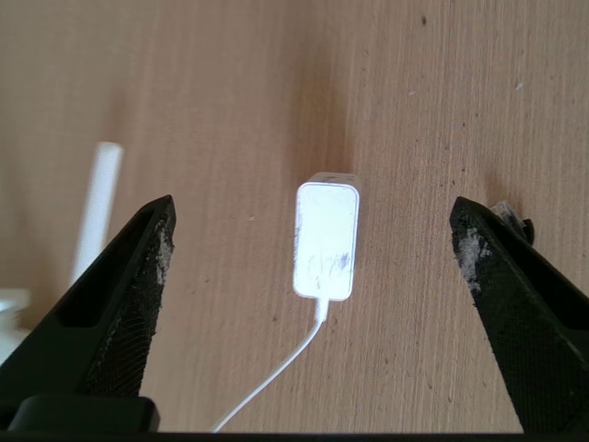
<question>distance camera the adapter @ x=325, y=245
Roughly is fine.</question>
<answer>185 millimeters.</answer>
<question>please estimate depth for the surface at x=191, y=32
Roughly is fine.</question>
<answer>259 millimeters.</answer>
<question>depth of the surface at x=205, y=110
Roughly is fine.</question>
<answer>251 millimeters.</answer>
